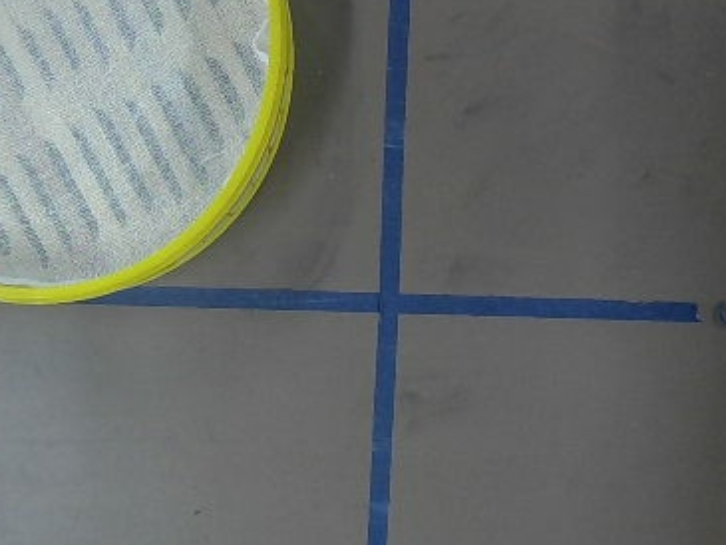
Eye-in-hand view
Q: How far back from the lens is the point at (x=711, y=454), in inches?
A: 18.7
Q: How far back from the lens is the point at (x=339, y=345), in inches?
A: 18.0
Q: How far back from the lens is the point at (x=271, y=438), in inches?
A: 18.0
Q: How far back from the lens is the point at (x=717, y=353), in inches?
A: 18.6
